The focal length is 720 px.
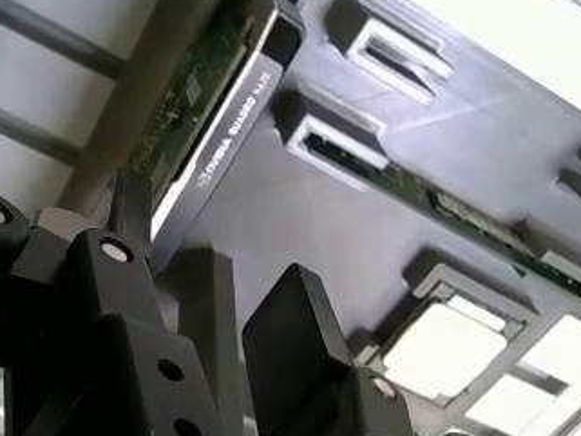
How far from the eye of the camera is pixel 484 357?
318 mm

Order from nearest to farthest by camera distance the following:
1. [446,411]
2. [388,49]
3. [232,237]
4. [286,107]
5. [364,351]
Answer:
[388,49] < [286,107] < [232,237] < [364,351] < [446,411]

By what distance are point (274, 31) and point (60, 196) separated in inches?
5.16

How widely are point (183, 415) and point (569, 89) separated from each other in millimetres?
249

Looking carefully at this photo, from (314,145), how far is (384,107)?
0.037 meters

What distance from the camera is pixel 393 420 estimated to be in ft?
0.384

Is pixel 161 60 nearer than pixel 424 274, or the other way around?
pixel 161 60

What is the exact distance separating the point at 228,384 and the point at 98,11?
0.452ft

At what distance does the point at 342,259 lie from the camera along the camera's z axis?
0.997 feet

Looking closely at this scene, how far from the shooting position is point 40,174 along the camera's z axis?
0.908 feet

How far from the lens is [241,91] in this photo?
7.62 inches

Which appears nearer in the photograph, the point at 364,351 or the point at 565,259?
the point at 565,259

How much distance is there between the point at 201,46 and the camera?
222 mm

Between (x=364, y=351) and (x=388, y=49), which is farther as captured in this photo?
(x=364, y=351)

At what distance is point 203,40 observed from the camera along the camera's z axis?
0.222 metres

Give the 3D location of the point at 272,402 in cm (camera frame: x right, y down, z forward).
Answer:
(-0.4, 3.6, 13.7)

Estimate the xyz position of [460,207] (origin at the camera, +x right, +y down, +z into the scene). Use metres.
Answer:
(0.064, -0.004, 0.290)

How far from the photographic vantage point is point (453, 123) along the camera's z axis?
11.14 inches

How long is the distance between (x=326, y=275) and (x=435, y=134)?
71 mm

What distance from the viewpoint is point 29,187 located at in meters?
0.278

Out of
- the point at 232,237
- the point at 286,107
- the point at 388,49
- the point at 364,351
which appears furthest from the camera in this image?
the point at 364,351

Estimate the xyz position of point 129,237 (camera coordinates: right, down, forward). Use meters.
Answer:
(-0.028, 0.003, 0.122)

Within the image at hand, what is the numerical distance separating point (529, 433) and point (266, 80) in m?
0.263
